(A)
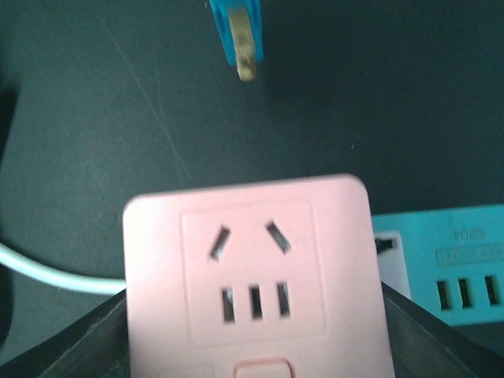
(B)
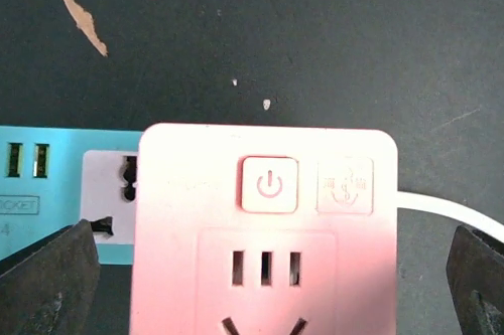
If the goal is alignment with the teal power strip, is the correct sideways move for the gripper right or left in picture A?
right

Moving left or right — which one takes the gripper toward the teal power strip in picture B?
left

